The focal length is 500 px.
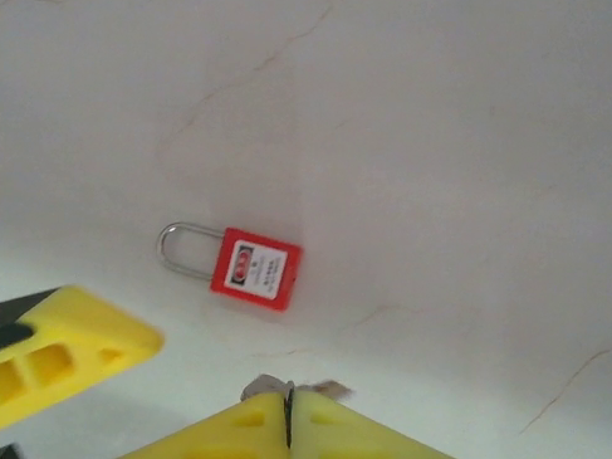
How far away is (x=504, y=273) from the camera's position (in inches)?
11.20

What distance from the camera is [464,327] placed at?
11.19 inches

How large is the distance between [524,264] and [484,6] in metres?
0.15

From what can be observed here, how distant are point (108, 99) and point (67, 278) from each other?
118 millimetres

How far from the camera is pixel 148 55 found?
0.32 m

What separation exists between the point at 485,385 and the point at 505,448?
36mm

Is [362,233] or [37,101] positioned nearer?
[362,233]

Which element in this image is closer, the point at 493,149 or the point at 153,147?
the point at 493,149

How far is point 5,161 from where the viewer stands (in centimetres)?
31.9

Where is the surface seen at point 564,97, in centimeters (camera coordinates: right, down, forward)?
(14.7, -7.5, 28.8)

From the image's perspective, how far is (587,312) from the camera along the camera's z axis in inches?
10.97

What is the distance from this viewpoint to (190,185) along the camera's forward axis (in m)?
0.31

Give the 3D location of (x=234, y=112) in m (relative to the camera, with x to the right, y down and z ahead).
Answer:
(-0.045, -0.072, 0.306)

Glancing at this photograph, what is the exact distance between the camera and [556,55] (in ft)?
0.95

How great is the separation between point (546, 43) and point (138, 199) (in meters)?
0.26

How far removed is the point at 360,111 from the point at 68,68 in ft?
0.63

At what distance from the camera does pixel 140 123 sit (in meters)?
0.31

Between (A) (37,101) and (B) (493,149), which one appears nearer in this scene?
(B) (493,149)

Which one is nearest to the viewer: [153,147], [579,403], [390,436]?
[390,436]

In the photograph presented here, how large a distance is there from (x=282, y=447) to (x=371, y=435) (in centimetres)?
1.4

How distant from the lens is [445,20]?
11.72 inches

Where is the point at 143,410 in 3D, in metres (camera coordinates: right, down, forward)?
(-0.101, 0.113, 0.299)

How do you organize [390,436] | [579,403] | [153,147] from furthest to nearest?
[153,147], [579,403], [390,436]
